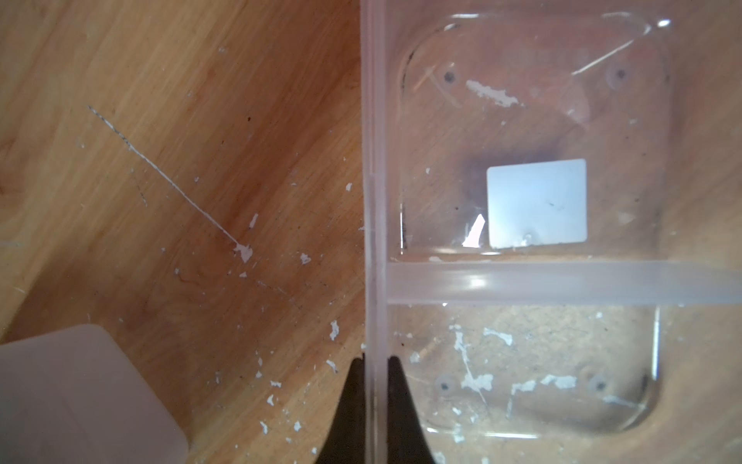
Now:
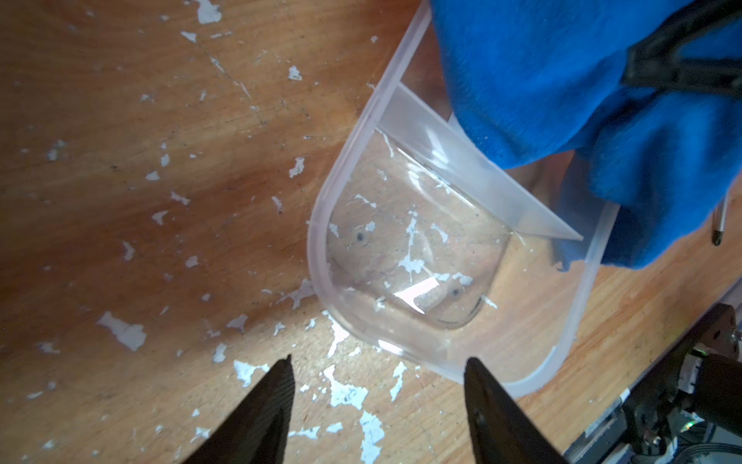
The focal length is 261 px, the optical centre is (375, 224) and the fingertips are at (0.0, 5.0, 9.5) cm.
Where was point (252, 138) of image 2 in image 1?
[298, 322]
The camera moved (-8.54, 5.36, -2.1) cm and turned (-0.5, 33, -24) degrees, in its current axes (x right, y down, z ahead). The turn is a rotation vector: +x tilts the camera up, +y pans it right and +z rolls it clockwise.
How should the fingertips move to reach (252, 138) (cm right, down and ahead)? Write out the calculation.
Match in image 1: (298, 322)
Lens distortion: small
Corrected for the turn = (298, 322) rotated by (0.5, -33, 24) degrees = (12, 268)
Shift in x = 12 - 252 = -240 px
Pixels from centre = 12 - 375 = -363 px
Depth = (focal length × move right - pixels from centre × move ahead) / shift = (261 × (-8.54) - (-363) × (-2.1)) / (-240) = (-2228.94 - 762.3) / (-240) = -2991.24 / (-240) = 12.5 cm
Right of the camera ≈ -5.9 cm
Down from the camera ≈ -3.9 cm
From the fingertips = (right, down, depth) - fingertips = (-5.9, -3.9, 12.5) - (0.0, 5.0, 9.5) = (-5.9, -8.9, 3.0) cm
Between the fingers? no
